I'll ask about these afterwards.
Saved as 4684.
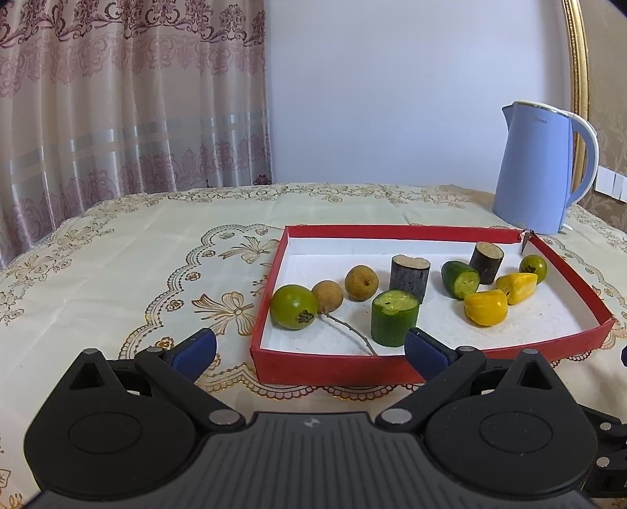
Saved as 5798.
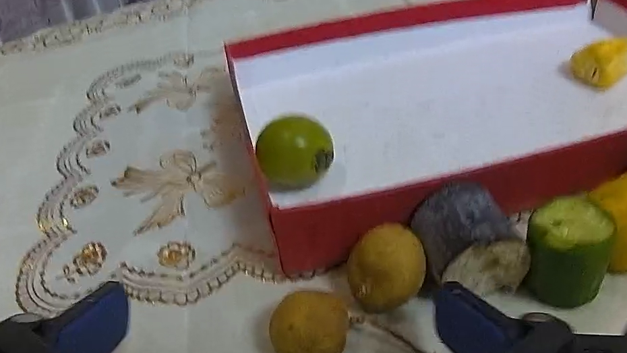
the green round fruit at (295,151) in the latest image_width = 1.4 inches
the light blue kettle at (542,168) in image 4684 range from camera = 14.6 inches
